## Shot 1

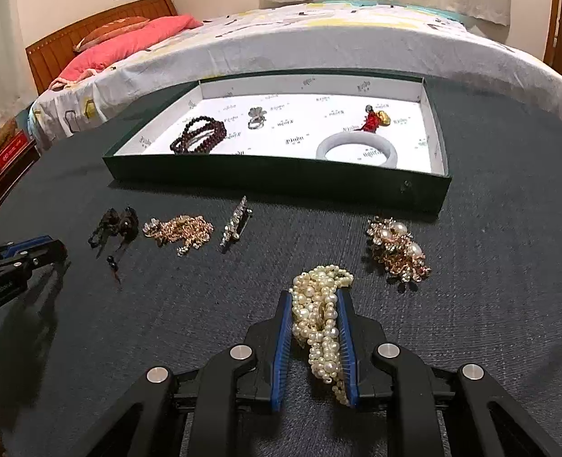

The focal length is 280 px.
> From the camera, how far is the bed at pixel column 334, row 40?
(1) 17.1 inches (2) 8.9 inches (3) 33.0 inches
1
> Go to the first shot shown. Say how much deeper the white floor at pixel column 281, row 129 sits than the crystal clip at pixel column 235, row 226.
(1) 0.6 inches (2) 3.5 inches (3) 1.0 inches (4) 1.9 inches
2
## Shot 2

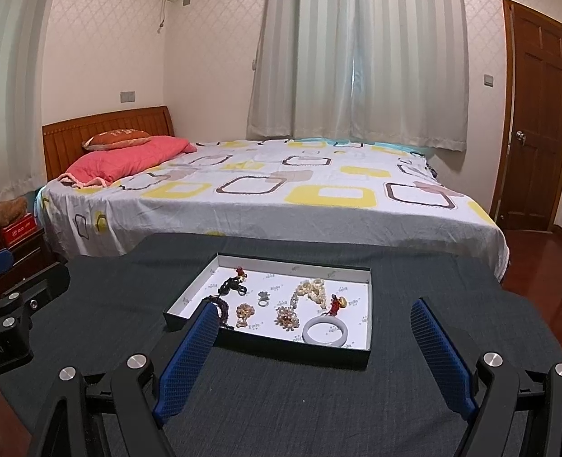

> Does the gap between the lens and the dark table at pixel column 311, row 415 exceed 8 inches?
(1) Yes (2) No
1
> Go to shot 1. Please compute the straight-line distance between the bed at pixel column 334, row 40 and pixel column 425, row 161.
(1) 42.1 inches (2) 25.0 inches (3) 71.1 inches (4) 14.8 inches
4
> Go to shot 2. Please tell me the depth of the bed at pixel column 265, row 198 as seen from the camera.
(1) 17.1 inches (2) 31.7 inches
2
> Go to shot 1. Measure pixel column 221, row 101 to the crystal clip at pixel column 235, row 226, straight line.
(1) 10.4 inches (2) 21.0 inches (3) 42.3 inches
1
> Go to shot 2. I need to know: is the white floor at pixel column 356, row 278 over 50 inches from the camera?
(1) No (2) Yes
1
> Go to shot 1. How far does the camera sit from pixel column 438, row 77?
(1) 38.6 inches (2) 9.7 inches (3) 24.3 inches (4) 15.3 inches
4
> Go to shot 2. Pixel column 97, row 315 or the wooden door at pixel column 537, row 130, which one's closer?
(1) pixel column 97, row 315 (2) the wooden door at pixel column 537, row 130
1
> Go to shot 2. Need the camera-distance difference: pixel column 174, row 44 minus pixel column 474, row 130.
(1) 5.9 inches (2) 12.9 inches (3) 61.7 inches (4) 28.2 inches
2
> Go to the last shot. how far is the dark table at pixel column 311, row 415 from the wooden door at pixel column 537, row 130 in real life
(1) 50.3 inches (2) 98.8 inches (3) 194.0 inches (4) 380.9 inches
2
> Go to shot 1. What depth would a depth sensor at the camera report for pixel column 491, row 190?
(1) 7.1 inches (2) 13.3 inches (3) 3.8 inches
1
